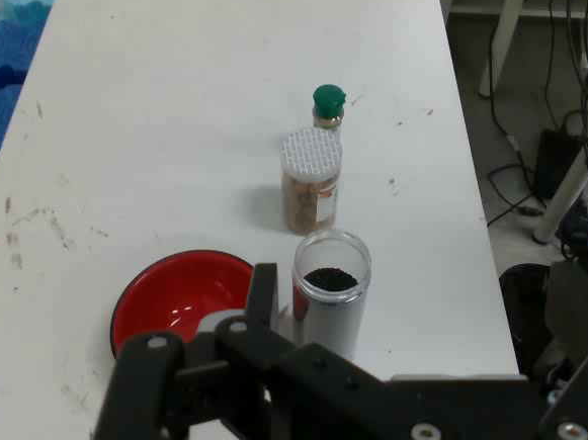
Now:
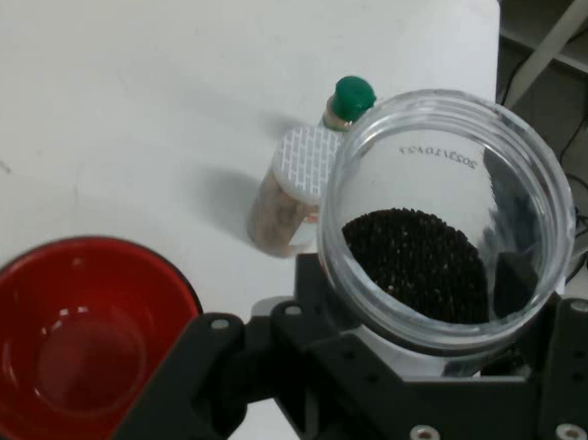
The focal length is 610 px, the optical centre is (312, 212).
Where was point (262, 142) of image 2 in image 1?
[277, 158]
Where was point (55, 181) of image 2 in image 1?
[139, 231]
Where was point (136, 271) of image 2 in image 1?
[212, 269]
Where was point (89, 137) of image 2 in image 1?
[152, 194]
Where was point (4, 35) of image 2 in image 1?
[72, 145]
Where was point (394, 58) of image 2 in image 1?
[360, 63]
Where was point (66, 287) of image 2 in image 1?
[169, 295]
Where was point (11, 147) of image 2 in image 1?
[102, 218]
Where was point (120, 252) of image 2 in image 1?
[197, 258]
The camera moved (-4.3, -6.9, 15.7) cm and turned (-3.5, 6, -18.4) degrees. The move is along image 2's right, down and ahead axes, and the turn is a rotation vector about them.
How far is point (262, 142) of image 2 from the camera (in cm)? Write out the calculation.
In image 1: (277, 158)
Lens distortion: small
Corrected for the turn = (277, 158) rotated by (3.5, -6, 18.4) degrees = (238, 101)
Parallax in y = 101 - 142 = -41 px
Pixels from centre = 101 - 212 = -111 px
Depth = (focal length × move down - pixels from centre × move ahead) / parallax = (610 × (-6.9) - (-111) × 15.7) / (-41) = (-4209 - (-1742.7)) / (-41) = -2466.3 / (-41) = 60.2 cm
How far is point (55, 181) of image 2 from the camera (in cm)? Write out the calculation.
In image 1: (139, 231)
Lens distortion: small
Corrected for the turn = (139, 231) rotated by (3.5, -6, 18.4) degrees = (77, 126)
Parallax in y = 126 - 181 = -55 px
Pixels from centre = 126 - 212 = -86 px
Depth = (focal length × move down - pixels from centre × move ahead) / parallax = (610 × (-6.9) - (-86) × 15.7) / (-55) = (-4209 - (-1350.2)) / (-55) = -2858.8 / (-55) = 52.0 cm
